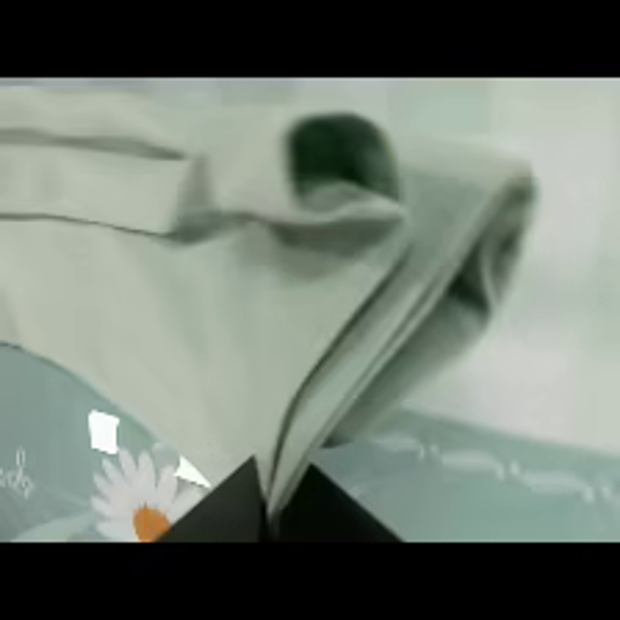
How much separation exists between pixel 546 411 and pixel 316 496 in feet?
0.478

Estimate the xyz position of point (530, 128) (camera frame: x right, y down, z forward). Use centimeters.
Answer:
(9.2, -7.6, 22.5)

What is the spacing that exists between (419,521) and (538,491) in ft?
0.191

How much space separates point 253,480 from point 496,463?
0.494 feet

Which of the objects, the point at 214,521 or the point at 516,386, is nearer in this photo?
the point at 214,521

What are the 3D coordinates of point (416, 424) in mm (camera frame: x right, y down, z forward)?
(67, 37, 289)

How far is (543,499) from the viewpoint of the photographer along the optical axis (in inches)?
10.63

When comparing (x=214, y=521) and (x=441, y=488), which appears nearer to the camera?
(x=214, y=521)

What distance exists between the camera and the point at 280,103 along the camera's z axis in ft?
0.892

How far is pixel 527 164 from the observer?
229 millimetres

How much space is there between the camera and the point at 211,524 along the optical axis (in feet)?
0.453

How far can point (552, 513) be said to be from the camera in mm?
270

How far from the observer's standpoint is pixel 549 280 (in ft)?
0.789

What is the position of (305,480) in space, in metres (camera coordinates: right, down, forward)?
(0.010, 0.036, 0.168)

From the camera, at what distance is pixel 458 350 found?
0.886ft

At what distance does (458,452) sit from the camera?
11.16 inches

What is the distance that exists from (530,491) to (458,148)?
0.481 ft

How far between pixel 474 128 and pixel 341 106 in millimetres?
55

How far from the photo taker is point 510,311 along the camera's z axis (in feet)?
0.829

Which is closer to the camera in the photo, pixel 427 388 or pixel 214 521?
pixel 214 521

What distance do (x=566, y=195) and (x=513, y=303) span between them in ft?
0.148
